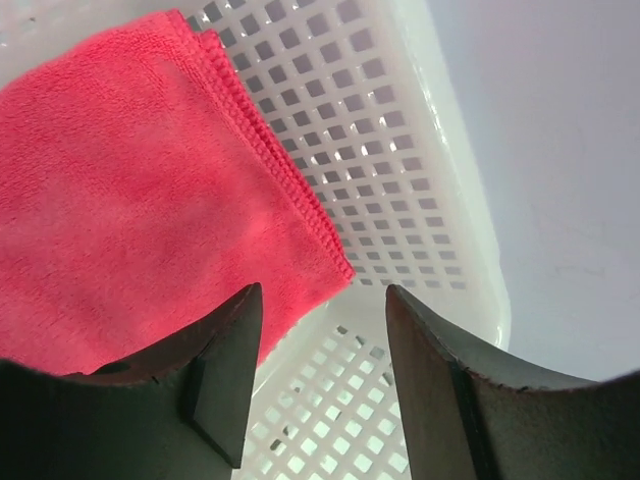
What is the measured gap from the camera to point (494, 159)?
165mm

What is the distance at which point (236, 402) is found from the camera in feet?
0.355

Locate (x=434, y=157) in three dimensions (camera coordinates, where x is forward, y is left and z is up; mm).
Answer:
(161, -46, 33)

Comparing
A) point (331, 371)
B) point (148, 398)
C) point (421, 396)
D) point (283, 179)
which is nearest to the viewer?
point (148, 398)

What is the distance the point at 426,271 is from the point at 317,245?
5.9 centimetres

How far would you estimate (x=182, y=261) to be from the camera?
7.03 inches

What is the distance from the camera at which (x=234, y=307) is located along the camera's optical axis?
0.380 ft

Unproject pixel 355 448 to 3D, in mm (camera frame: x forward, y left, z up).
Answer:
(200, -18, -106)

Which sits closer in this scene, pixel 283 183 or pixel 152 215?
pixel 152 215

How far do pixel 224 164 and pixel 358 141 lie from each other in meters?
0.060

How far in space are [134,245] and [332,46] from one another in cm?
11.1

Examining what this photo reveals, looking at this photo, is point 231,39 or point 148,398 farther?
point 231,39

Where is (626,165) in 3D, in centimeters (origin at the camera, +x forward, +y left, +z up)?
(13.4, -10.5, 2.5)

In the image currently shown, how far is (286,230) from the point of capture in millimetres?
207

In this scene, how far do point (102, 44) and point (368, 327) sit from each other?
0.631ft

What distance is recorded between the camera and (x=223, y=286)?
19.3 centimetres

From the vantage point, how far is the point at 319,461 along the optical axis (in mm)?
201

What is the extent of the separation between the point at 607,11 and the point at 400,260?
134mm

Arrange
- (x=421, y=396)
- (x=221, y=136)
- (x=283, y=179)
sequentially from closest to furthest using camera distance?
(x=421, y=396)
(x=221, y=136)
(x=283, y=179)

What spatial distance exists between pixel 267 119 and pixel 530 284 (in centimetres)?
15.4

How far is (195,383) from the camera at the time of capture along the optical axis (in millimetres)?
75

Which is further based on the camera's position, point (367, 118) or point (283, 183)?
point (283, 183)

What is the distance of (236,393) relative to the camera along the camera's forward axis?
0.355ft
